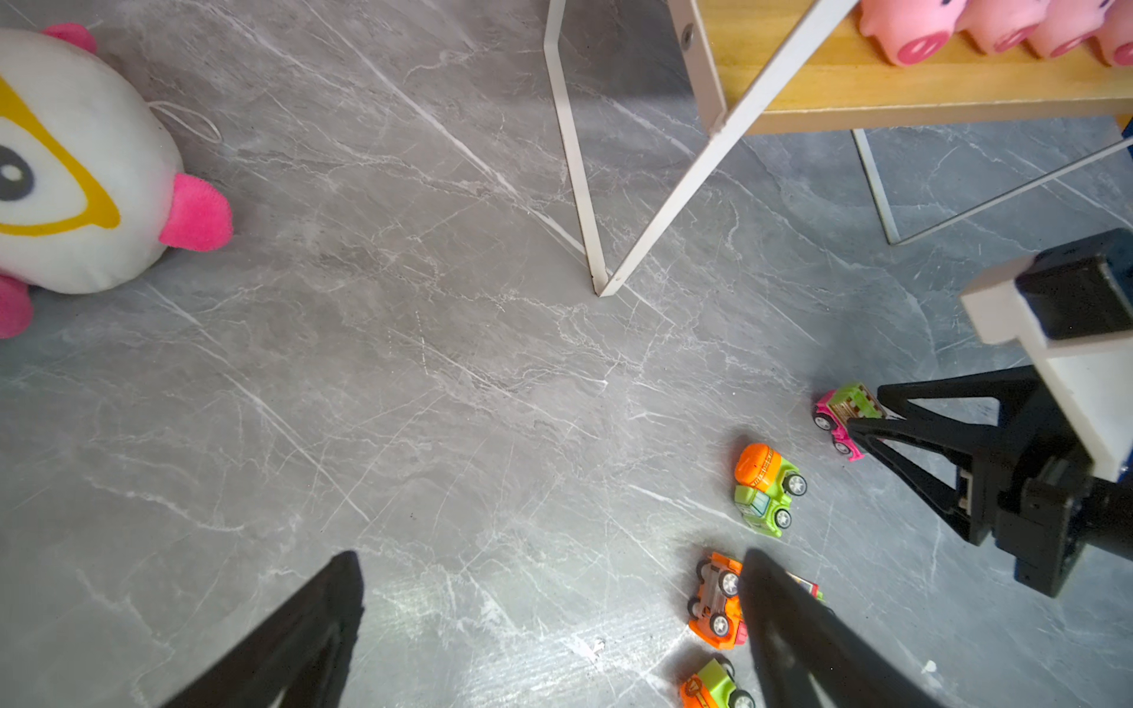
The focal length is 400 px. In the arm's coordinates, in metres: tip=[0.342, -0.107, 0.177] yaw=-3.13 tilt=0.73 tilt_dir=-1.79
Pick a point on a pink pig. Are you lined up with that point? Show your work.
Pink pig: at (910, 25)
Spot straight below the gripper: (503, 498)
Offset right in the picture: about 0.128 m
Offset up in the picture: about 0.165 m
Picture right, in the arm's axes = (cos(yaw), sin(yaw)) = (cos(-3.13), sin(-3.13)) = (-1.000, -0.012)
Picture up, in the arm's axes = (-sin(yaw), cos(yaw)) = (0.012, -1.000)
Move = offset right * picture right + offset up * picture up = 0.128 * (-1.000, -0.012) + 0.165 * (0.012, -1.000) = (-0.126, -0.167) m
Target = tip + move = (0.342, -0.107) + (-0.126, -0.167) = (0.216, -0.274) m
Length of the move = sqrt((-0.126)^2 + (-0.167)^2) = 0.209 m
Lined up (within 0.02 m)? 0.209 >= 0.02, so no
